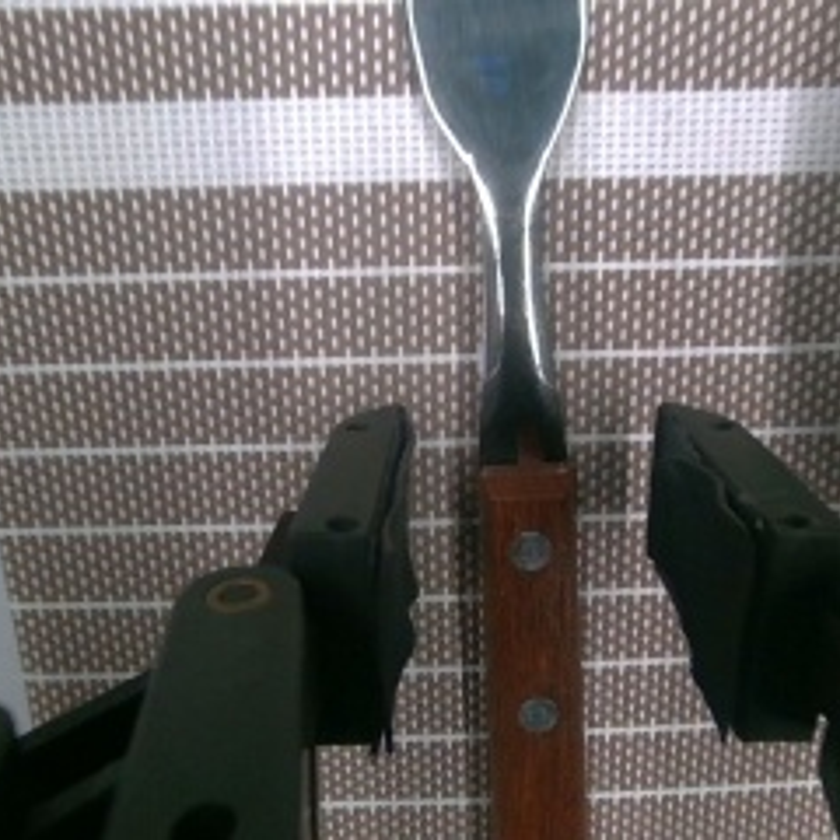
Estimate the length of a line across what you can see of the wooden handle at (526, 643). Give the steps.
Real size ≈ 1.4 cm
Endpoints: (484, 645), (579, 641)
Size in the image = √((579 - 484)² + (645 - 641)²) = 95 px
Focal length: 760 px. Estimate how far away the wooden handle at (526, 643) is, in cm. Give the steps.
Depth = focal length × real size / size in the image = 760 × 1.4 / 95 = 11.2 cm
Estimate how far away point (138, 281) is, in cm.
10.7
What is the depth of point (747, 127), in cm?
10.5
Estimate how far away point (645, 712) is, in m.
0.127
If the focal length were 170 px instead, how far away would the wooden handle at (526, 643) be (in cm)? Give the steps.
Depth = focal length × real size / size in the image = 170 × 1.4 / 95 = 2.5 cm
